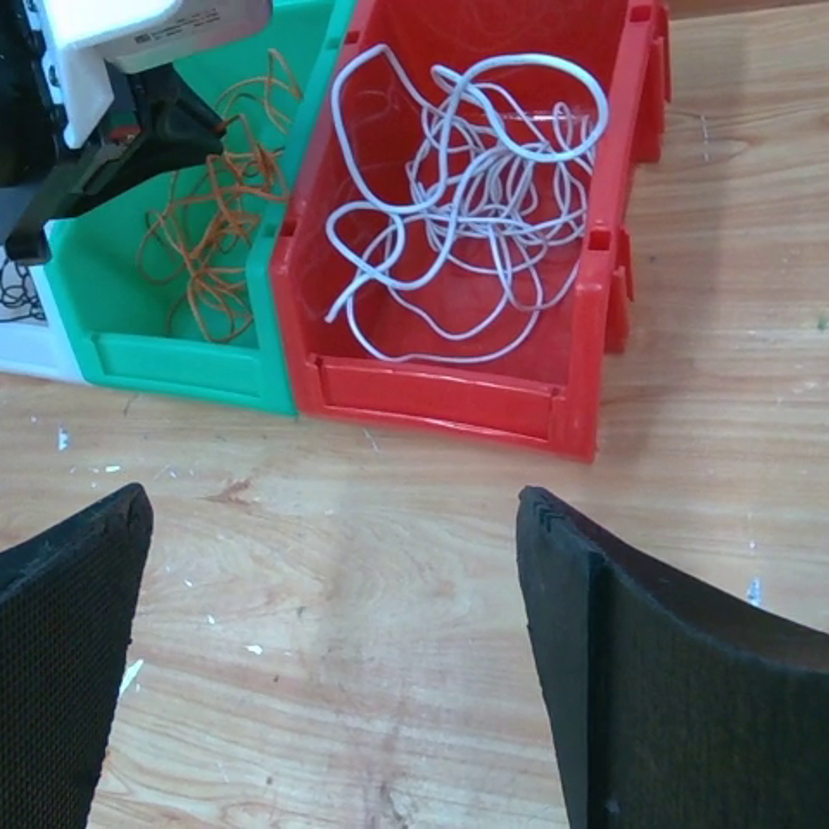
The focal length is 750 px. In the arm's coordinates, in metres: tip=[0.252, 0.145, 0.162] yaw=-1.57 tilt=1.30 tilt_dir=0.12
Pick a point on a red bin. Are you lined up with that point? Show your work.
Red bin: pixel (520, 401)
Where the gripper would land if lowered straight down: (506, 611)
Offset right in the picture ≈ 0.020 m
Offset up in the picture ≈ 0.064 m
Picture right, in the arm's axes = (cos(yaw), sin(yaw)) = (cos(-1.57), sin(-1.57)) = (0.001, -1.000)
Picture up, in the arm's axes = (-sin(yaw), cos(yaw)) = (1.000, 0.001)
Move = offset right × picture right + offset up × picture up = 0.020 × (0.001, -1.000) + 0.064 × (1.000, 0.001) = (0.064, -0.020) m
New position = tip + move = (0.252, 0.145) + (0.064, -0.020) = (0.316, 0.125) m
Distance to move = √(0.064² + (-0.020)²) = 0.067 m
Lined up (within 0.02 m)? 0.067 ≥ 0.02, so no
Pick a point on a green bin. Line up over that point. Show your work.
Green bin: pixel (144, 349)
Where the gripper would land if lowered straight down: (506, 611)
Offset right in the picture ≈ -0.144 m
Offset up in the picture ≈ 0.116 m
Picture right, in the arm's axes = (cos(yaw), sin(yaw)) = (cos(-1.57), sin(-1.57)) = (0.001, -1.000)
Picture up, in the arm's axes = (-sin(yaw), cos(yaw)) = (1.000, 0.001)
Move = offset right × picture right + offset up × picture up = -0.144 × (0.001, -1.000) + 0.116 × (1.000, 0.001) = (0.116, 0.144) m
New position = tip + move = (0.252, 0.145) + (0.116, 0.144) = (0.368, 0.289) m
Distance to move = √(0.116² + 0.144²) = 0.185 m
Lined up before the move (within 0.02 m)? 0.185 ≥ 0.02, so no
